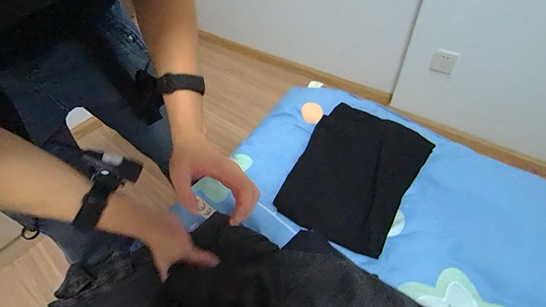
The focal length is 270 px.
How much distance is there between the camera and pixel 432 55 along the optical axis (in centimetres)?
110.8

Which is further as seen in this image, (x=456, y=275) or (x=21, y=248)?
(x=21, y=248)

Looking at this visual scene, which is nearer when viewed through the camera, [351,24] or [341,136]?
[341,136]

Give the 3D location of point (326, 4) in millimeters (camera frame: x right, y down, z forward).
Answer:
(282, -781, 1406)

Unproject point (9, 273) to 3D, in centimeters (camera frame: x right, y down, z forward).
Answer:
(-99.6, 45.3, 101.8)

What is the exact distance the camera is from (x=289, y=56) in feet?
5.477

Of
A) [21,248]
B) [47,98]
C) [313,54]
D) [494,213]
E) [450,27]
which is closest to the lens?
[47,98]

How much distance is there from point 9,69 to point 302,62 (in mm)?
1468

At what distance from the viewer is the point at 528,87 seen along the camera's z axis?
901 millimetres

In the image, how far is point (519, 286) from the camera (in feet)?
1.534

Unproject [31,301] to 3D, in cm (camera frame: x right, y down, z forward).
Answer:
(-86.7, 53.1, 96.8)

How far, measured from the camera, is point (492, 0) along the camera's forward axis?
2.557 ft

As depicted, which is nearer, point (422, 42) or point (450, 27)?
point (450, 27)

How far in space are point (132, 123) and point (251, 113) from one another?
976 mm

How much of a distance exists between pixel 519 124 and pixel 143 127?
1396 mm

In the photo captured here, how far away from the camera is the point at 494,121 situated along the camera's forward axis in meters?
1.137

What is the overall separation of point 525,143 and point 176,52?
1461 mm

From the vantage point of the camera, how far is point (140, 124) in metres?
0.548

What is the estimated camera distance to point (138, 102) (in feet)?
1.671

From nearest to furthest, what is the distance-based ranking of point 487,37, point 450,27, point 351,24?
point 487,37 < point 450,27 < point 351,24

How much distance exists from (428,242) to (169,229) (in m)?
0.493

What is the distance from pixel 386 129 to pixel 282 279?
44.1 centimetres

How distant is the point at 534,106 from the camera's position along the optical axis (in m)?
0.987
